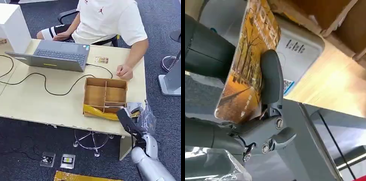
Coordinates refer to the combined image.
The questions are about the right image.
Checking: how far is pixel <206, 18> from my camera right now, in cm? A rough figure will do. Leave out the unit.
14
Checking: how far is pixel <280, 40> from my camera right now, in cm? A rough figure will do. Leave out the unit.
17
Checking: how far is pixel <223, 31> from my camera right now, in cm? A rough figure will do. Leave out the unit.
15
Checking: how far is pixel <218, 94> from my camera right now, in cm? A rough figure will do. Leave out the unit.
132
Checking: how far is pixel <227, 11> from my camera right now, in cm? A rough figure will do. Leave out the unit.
14
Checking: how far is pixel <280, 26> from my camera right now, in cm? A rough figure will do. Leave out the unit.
16
